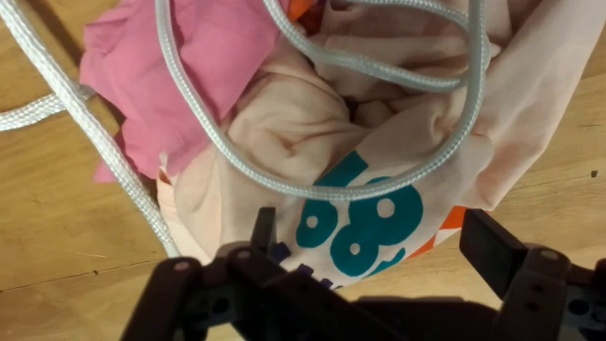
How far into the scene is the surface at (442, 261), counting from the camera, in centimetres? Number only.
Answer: 31.0
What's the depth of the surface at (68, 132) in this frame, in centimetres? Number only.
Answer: 28.2
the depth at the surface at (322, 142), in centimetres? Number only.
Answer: 17.6
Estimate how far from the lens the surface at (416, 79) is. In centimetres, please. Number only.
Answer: 15.4
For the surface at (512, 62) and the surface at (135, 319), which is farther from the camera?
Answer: surface at (512, 62)
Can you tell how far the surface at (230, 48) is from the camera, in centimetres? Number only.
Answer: 16.6
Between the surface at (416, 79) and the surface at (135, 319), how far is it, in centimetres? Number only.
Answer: 13.8
